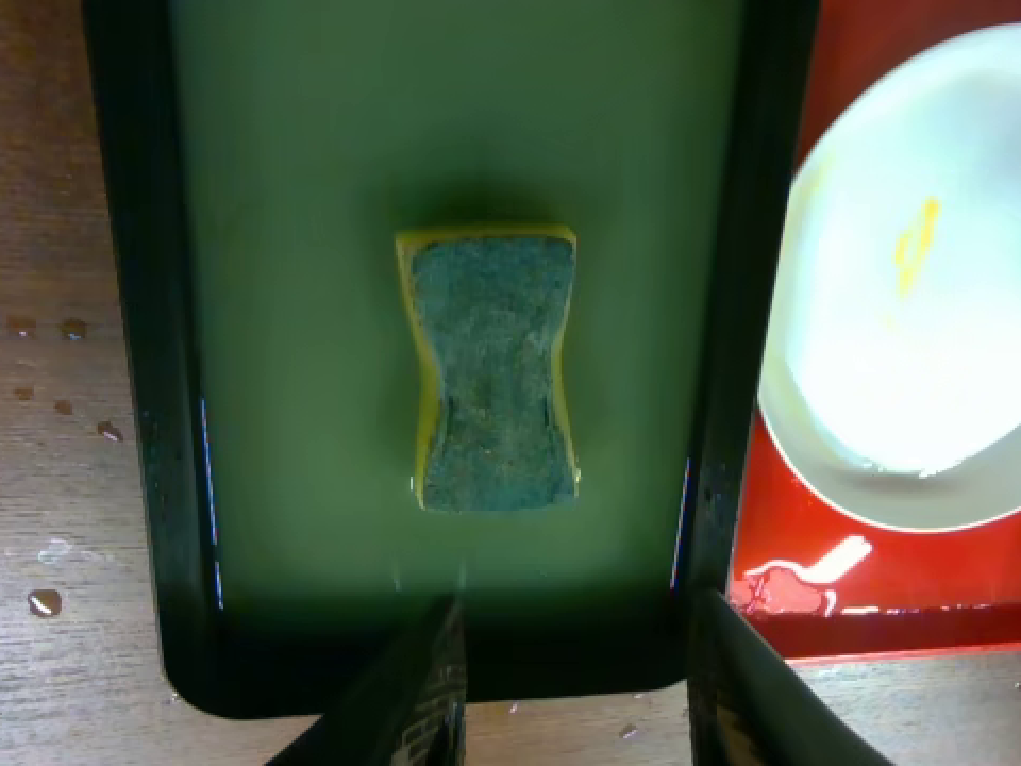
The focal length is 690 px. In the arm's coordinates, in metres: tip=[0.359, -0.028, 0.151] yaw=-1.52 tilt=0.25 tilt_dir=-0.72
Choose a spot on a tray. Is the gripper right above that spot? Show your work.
Tray: pixel (979, 588)
Spot straight below the gripper: (508, 377)
Error right in the image ≈ 0.219 m
Error up in the image ≈ -0.119 m
Image right, in the arm's axes = (cos(yaw), sin(yaw)) = (cos(-1.52), sin(-1.52)) = (0.051, -0.999)
Image up, in the arm's axes = (-sin(yaw), cos(yaw)) = (0.999, 0.051)
Move = error right × image right + error up × image up = 0.219 × (0.051, -0.999) + (-0.119) × (0.999, 0.051) = (-0.108, -0.225) m
Target = tip + move = (0.359, -0.028) + (-0.108, -0.225) = (0.251, -0.253) m
Length of the move = √((-0.108)² + (-0.225)²) = 0.250 m
Lined up (within 0.02 m)? 0.250 ≥ 0.02, so no
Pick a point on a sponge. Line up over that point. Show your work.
Sponge: pixel (488, 275)
Spot straight below the gripper: (508, 377)
Error right in the image ≈ -0.005 m
Error up in the image ≈ 0.032 m
Image right, in the arm's axes = (cos(yaw), sin(yaw)) = (cos(-1.52), sin(-1.52)) = (0.051, -0.999)
Image up, in the arm's axes = (-sin(yaw), cos(yaw)) = (0.999, 0.051)
Move = error right × image right + error up × image up = -0.005 × (0.051, -0.999) + 0.032 × (0.999, 0.051) = (0.032, 0.007) m
Target = tip + move = (0.359, -0.028) + (0.032, 0.007) = (0.391, -0.021) m
Length of the move = √(0.032² + 0.007²) = 0.033 m
Already lined up (within 0.02 m)? 0.033 ≥ 0.02, so no
